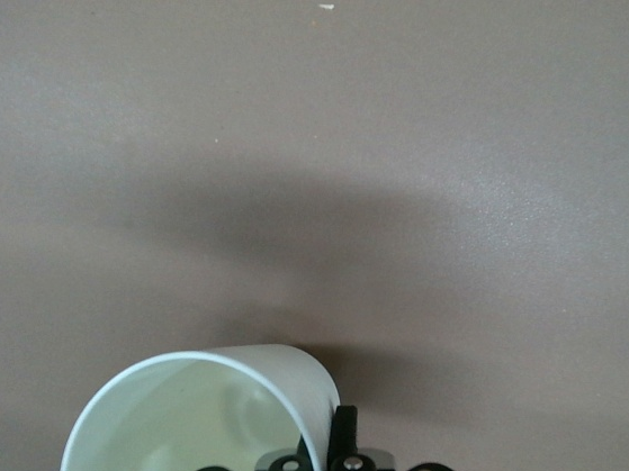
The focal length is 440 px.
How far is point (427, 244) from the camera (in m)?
0.19
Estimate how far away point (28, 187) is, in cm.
20.0
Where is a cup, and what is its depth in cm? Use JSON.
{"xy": [181, 413], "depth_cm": 18.1}
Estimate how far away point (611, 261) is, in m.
0.18
